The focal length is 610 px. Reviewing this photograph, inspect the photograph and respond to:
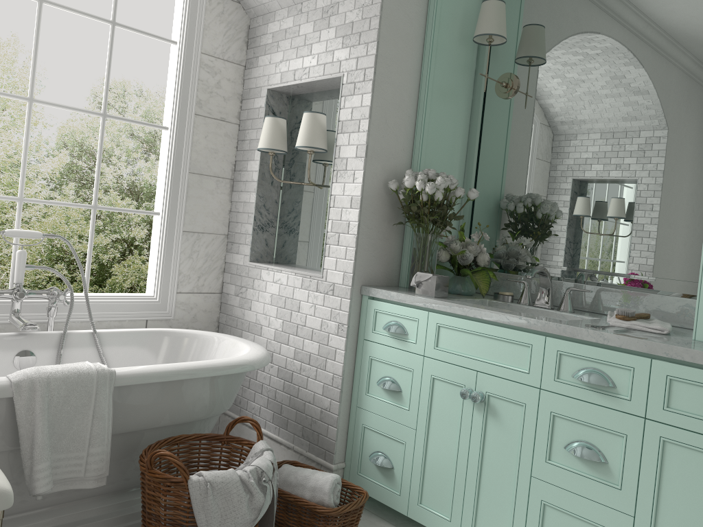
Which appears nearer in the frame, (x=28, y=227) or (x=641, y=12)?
(x=641, y=12)

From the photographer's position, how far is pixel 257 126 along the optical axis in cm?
385

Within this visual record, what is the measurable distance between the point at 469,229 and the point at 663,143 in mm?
1130

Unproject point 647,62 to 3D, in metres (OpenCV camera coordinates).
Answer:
(1.42, -0.84, 2.92)

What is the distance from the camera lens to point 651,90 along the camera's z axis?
9.50 feet

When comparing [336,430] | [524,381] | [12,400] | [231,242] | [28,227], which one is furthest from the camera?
[28,227]

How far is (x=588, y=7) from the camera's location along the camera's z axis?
3.15 meters

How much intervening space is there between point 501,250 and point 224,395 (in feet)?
5.54

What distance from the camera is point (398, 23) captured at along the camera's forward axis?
322 cm

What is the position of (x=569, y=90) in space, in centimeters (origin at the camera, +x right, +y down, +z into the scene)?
(115, -77, 320)

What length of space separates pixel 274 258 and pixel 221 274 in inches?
14.9

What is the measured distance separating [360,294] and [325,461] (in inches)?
35.3

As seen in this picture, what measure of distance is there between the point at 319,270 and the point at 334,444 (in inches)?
39.0

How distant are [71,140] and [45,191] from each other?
0.76m

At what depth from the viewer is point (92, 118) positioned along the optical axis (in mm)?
8303

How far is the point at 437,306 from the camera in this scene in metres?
2.81

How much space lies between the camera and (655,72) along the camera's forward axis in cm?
289

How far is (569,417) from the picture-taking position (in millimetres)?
2336

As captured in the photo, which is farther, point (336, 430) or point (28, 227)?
point (28, 227)

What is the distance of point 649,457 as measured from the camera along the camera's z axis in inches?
83.3

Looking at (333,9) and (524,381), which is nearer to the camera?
(524,381)

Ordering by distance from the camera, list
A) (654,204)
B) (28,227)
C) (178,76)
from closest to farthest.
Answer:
(654,204) < (178,76) < (28,227)

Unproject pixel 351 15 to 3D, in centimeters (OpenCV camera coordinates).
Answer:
(0, -120, 328)
